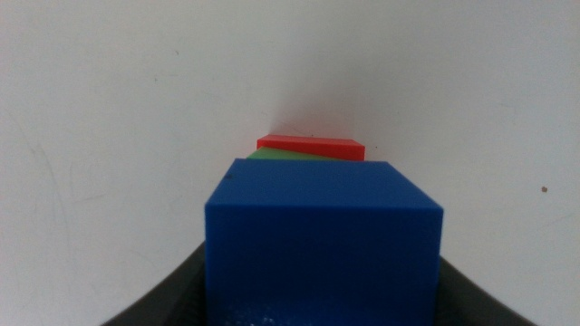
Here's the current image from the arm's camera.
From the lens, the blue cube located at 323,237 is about 86 mm away.
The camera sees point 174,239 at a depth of 240 mm.
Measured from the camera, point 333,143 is 212 mm away.
